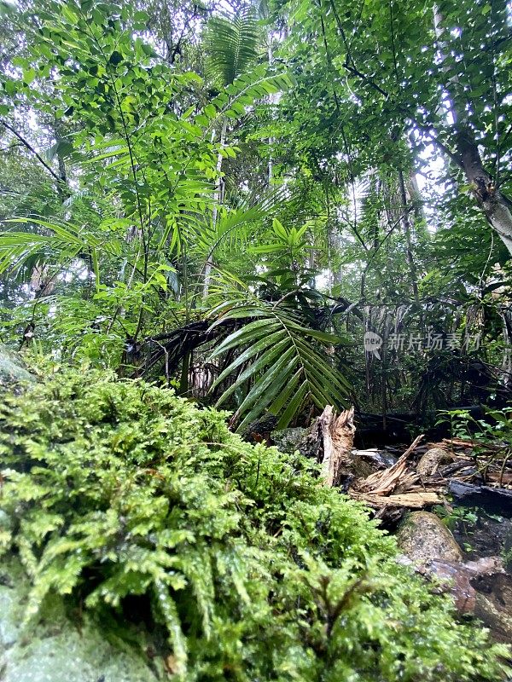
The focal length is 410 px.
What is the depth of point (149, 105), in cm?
180.7
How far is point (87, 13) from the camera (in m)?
1.62
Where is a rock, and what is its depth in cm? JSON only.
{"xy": [427, 539], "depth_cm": 130.1}
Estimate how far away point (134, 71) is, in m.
1.66
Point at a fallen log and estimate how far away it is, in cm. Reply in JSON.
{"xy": [398, 499], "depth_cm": 144.3}
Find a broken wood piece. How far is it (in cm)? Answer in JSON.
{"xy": [335, 443], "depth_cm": 143.7}
